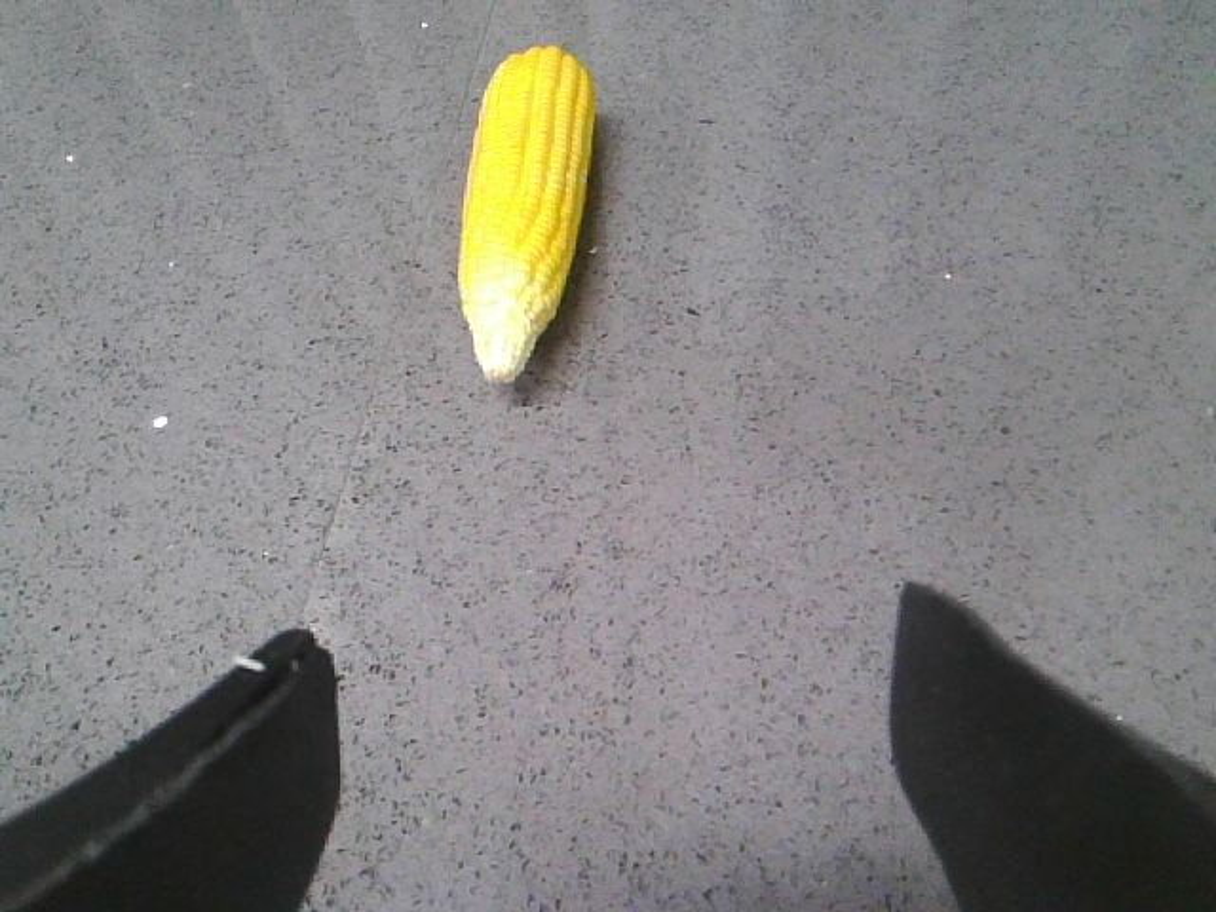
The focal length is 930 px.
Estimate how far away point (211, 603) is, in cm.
31.2
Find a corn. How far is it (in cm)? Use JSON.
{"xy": [527, 208], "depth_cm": 36.3}
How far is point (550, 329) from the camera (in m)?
0.381
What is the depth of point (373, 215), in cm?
43.1
